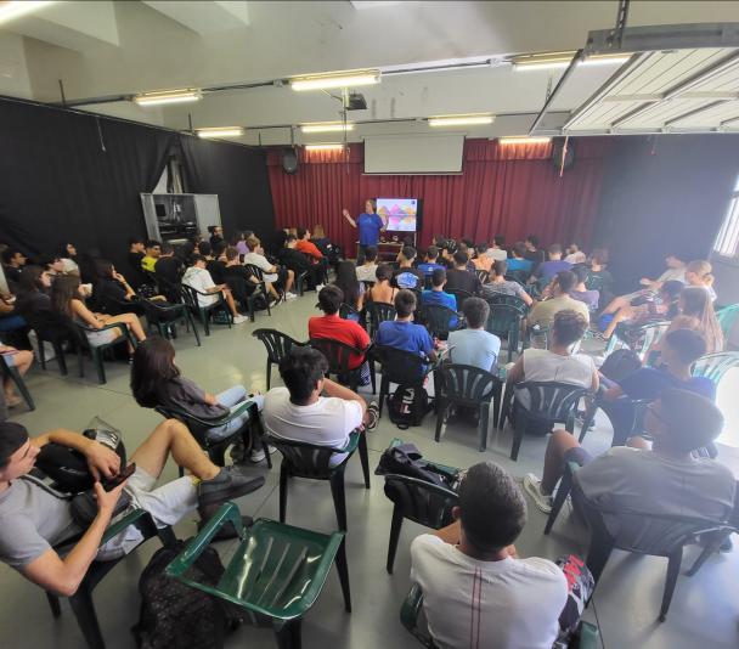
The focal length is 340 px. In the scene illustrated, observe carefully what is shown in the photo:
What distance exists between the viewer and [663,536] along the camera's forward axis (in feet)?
4.46

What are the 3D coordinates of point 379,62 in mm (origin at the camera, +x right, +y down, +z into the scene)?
(98, -2485, 3189)

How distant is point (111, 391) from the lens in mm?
3234

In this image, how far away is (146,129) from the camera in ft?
20.9

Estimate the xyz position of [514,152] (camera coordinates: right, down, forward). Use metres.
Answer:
(3.21, -3.80, 7.43)

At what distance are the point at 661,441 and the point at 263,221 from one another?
10029mm

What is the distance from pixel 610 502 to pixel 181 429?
78.6 inches

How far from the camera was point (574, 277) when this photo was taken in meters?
3.14

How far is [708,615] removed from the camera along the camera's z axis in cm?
151

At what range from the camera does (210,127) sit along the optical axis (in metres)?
6.92

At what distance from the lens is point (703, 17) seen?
2.37 m

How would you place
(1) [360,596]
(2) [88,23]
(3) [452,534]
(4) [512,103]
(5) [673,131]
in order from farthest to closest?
(4) [512,103]
(5) [673,131]
(1) [360,596]
(3) [452,534]
(2) [88,23]

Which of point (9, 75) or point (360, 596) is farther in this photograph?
point (9, 75)

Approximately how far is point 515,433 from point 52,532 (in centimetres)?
246

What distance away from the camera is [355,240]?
31.7 feet

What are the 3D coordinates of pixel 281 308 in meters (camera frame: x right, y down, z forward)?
(-1.51, -0.28, 5.76)

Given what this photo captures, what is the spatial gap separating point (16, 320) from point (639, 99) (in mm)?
5995

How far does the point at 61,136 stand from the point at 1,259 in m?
2.11

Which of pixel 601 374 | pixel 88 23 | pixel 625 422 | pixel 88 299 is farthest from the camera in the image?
pixel 88 299

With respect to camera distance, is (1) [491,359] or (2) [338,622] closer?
(2) [338,622]

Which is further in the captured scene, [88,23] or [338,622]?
[338,622]

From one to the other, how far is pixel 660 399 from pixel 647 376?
80 centimetres

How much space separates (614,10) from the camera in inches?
102
